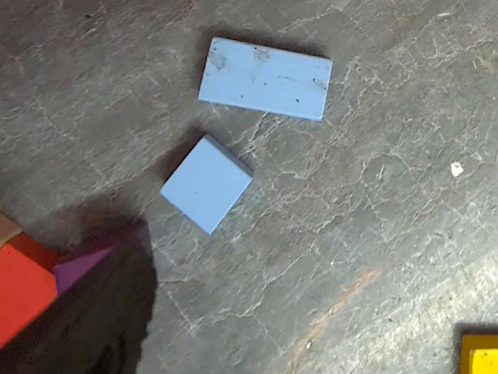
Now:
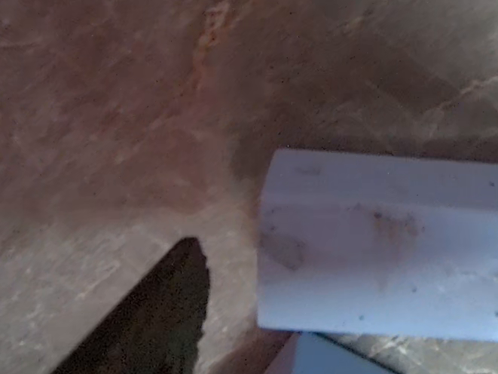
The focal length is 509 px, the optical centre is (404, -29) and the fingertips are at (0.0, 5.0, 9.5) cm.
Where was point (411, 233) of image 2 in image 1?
[267, 57]
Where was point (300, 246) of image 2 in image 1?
[224, 59]
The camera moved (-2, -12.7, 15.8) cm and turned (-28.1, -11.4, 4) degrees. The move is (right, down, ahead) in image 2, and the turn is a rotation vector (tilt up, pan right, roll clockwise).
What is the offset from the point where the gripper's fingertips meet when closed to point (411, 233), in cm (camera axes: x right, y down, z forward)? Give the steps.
Same point in image 1: (267, 57)
Lens distortion: small
Corrected for the turn = (267, 57) rotated by (28.1, 11.4, -4) degrees = (368, -193)
Parallax in y = -193 - 233 = -426 px
Pixels from centre = -193 - (-29) = -164 px
Depth = (focal length * move down - pixels from centre * move ahead) / parallax = (509 * (-12.7) - (-164) * 15.8) / (-426) = (-6464.3 - (-2591.2)) / (-426) = -3873.1 / (-426) = 9.1 cm
Right of the camera: about 0.1 cm
Down from the camera: about 4.4 cm
From the fingertips = (right, down, depth) - fingertips = (0.1, 4.4, 9.1) - (0.0, 5.0, 9.5) = (0.1, -0.6, -0.4) cm
Between the fingers? yes
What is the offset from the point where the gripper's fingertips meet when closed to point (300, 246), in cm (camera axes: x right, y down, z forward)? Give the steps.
Same point in image 1: (224, 59)
Lens distortion: small
Corrected for the turn = (224, 59) rotated by (28.1, 11.4, -4) degrees = (327, -187)
Parallax in y = -187 - 246 = -433 px
Pixels from centre = -187 - (-29) = -158 px
Depth = (focal length * move down - pixels from centre * move ahead) / parallax = (509 * (-12.7) - (-158) * 15.8) / (-433) = (-6464.3 - (-2496.4)) / (-433) = -3967.9 / (-433) = 9.2 cm
Right of the camera: about -1.9 cm
Down from the camera: about 4.6 cm
From the fingertips = (right, down, depth) - fingertips = (-1.9, 4.6, 9.2) - (0.0, 5.0, 9.5) = (-1.9, -0.4, -0.3) cm
Between the fingers? yes
